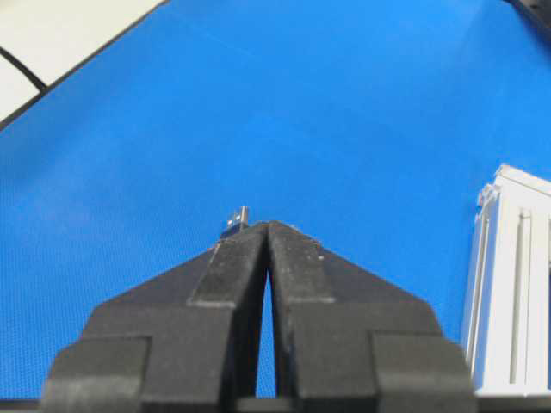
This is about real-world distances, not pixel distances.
The distance separating point x=331, y=135 and point x=37, y=49 is roughly 21.3 centimeters.
Comparing point x=542, y=321 and point x=58, y=115, the more distant object is point x=58, y=115.
From the viewpoint of this photo, point x=244, y=21 is 42.2 centimeters away.
